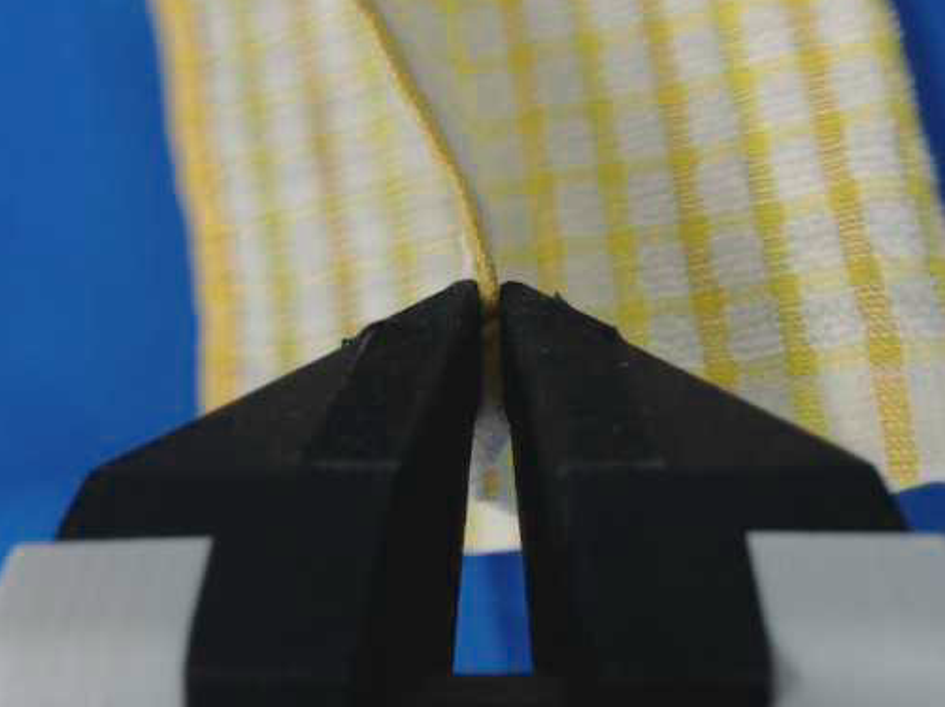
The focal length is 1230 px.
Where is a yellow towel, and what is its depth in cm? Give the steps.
Pixel: (572, 48)
Endpoints: (176, 145), (923, 145)
Apparent size = 923 − 176 = 747 px
Real size ≈ 14.2 cm
Depth = focal length × real size ÷ apparent size = 1230 × 14.2 ÷ 747 = 23.4 cm
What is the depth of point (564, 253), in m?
0.219
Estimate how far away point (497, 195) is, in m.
0.222
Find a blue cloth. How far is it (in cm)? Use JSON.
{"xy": [48, 328], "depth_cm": 25.0}
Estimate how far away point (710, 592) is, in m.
0.073
